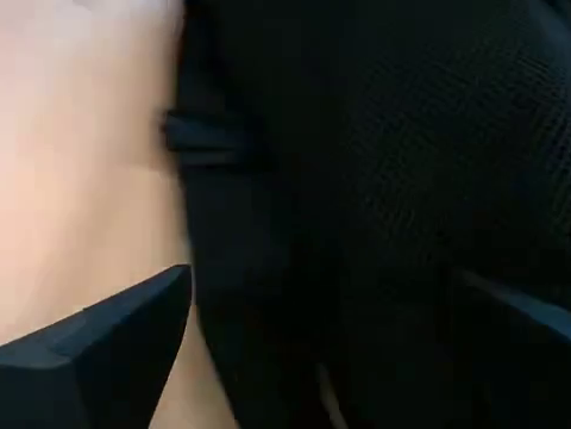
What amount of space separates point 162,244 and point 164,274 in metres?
0.051

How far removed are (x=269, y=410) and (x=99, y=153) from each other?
0.119m

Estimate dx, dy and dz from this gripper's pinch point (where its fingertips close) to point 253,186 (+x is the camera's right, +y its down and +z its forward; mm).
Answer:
(-22, -31, 36)

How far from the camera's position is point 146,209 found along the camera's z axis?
150mm

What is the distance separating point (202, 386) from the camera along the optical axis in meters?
0.125

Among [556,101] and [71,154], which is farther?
[71,154]

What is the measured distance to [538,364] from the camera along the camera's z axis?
0.071m

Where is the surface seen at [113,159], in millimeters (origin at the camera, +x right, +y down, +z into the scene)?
(-71, -23, 158)

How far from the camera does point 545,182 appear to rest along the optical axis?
0.090m

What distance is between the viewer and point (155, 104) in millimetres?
185

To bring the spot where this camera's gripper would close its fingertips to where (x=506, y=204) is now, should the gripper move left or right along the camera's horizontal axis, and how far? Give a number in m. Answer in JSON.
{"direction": "right", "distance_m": 0.044}

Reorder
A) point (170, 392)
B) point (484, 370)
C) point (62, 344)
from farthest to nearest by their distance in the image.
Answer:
point (170, 392) > point (484, 370) > point (62, 344)

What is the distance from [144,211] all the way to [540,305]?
0.427ft

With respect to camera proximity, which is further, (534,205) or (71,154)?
(71,154)

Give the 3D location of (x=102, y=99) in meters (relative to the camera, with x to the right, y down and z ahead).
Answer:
(-0.084, -0.053, 0.176)

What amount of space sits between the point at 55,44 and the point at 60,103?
40 millimetres

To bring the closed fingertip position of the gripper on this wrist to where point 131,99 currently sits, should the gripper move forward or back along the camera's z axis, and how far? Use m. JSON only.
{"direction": "forward", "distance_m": 0.072}

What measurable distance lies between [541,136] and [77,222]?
0.147 m

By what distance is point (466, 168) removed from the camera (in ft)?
0.322

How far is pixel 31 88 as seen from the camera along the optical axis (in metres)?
0.166

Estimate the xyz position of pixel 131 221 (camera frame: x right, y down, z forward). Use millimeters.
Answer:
(-58, 2, 145)

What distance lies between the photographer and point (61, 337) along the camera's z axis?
6.4 centimetres

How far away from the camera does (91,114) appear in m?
0.169

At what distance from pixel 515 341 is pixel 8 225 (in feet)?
0.500

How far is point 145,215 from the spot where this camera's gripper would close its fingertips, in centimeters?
7.8

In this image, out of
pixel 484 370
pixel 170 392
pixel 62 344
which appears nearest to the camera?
pixel 62 344

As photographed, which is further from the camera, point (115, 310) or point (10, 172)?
point (10, 172)
